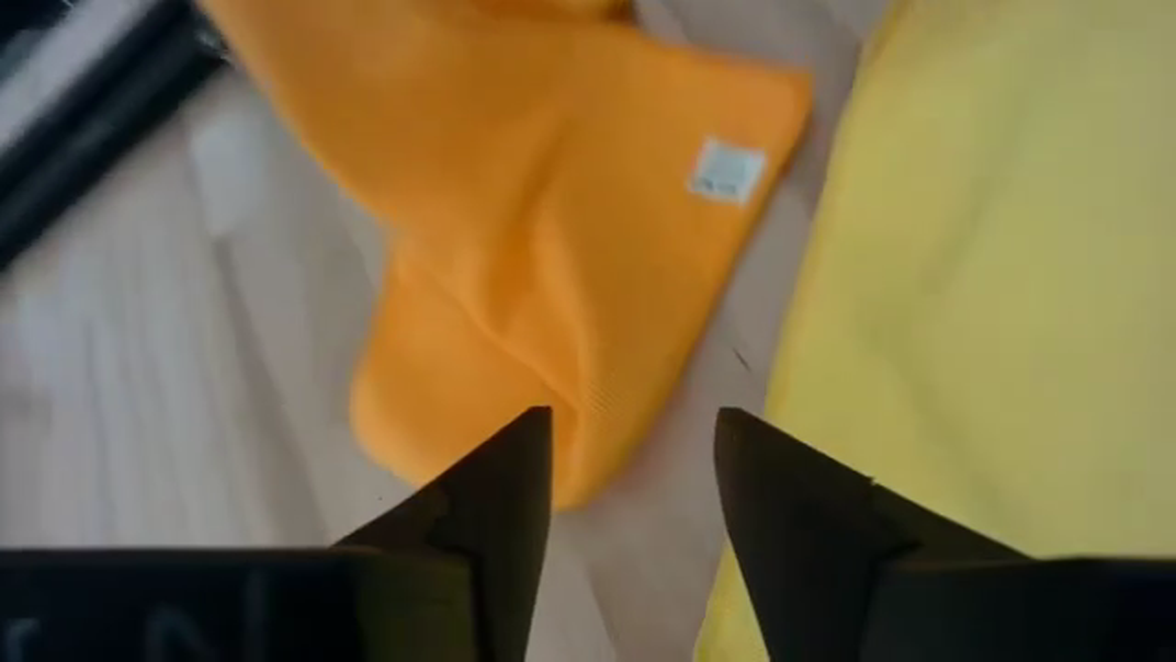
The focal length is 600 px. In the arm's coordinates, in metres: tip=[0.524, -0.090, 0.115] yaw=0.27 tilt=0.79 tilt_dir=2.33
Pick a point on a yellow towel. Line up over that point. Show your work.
Yellow towel: at (995, 315)
Going straight down, the gripper lands at: (754, 483)
Gap right in the picture ≈ 0.076 m
Gap up in the picture ≈ 0.046 m
Picture right, in the arm's axes = (cos(yaw), sin(yaw)) = (cos(0.27), sin(0.27)) = (0.964, 0.267)
Picture up, in the arm's axes = (-sin(yaw), cos(yaw)) = (-0.267, 0.964)
Move = gap right * picture right + gap up * picture up = 0.076 * (0.964, 0.267) + 0.046 * (-0.267, 0.964) = (0.061, 0.065) m
Goal = tip + move = (0.524, -0.090) + (0.061, 0.065) = (0.585, -0.025) m
Distance to move = sqrt(0.061^2 + 0.065^2) = 0.089 m
Already lined up (within 0.02 m)? 0.089 >= 0.02, so no
